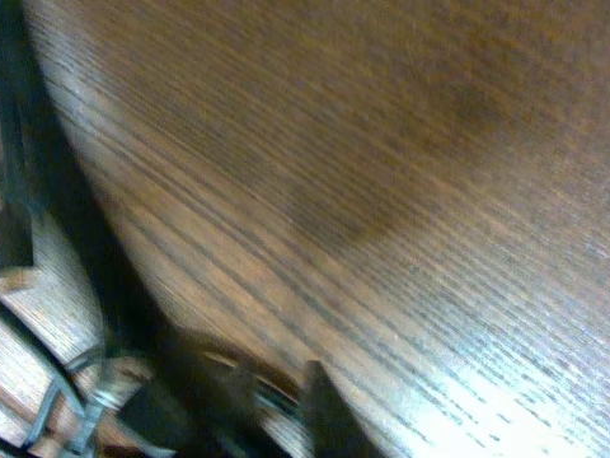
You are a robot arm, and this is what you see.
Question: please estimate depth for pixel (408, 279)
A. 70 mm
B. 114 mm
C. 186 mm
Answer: B.

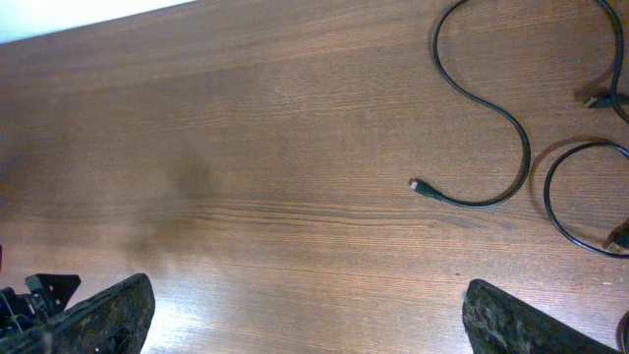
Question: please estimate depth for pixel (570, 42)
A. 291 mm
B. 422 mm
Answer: B.

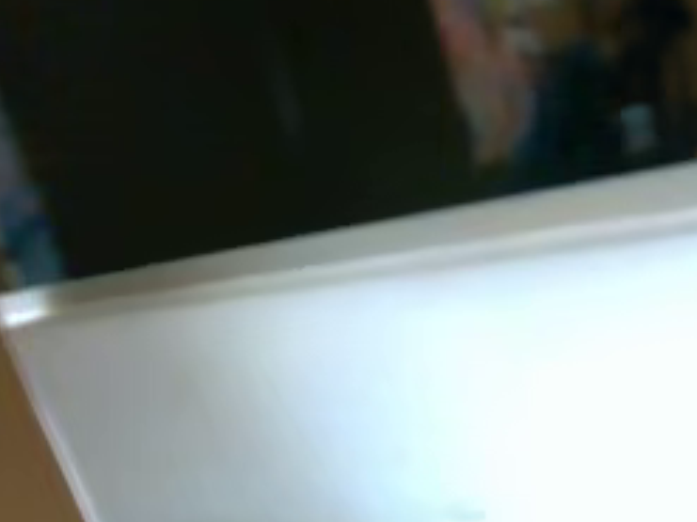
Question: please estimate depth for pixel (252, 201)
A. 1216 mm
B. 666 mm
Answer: A.

